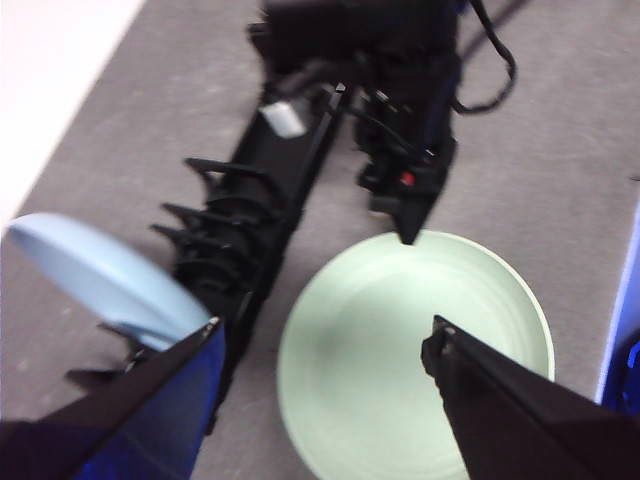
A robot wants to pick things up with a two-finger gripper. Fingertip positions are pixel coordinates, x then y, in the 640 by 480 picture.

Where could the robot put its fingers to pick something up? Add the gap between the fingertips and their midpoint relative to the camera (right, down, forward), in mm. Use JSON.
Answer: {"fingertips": [[39, 271], [68, 202]], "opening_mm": 56, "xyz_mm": [-206, -4, 344]}

